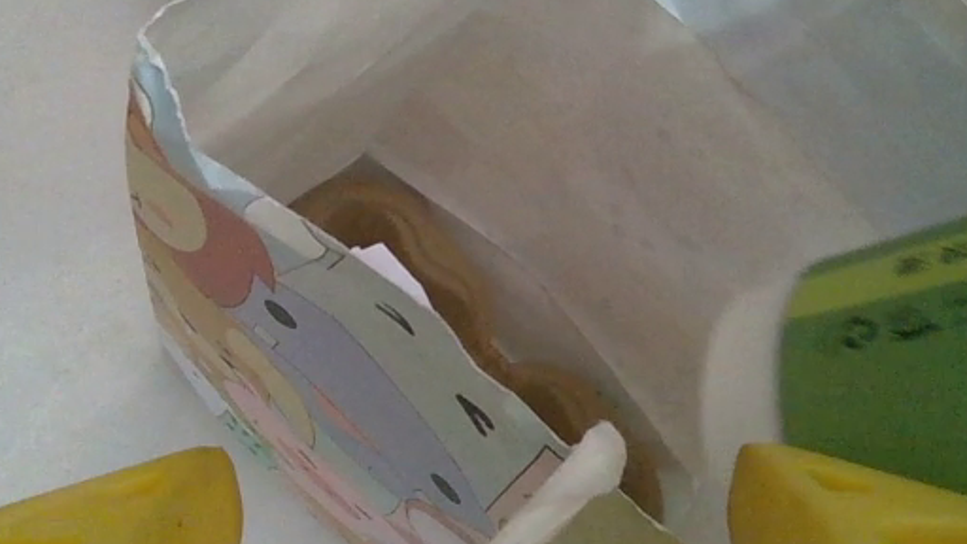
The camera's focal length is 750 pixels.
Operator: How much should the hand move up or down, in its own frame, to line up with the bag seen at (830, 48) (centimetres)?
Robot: up 3.4 cm
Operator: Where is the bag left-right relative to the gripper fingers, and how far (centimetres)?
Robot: right 7.6 cm
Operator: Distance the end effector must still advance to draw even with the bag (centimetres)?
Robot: 9.2 cm
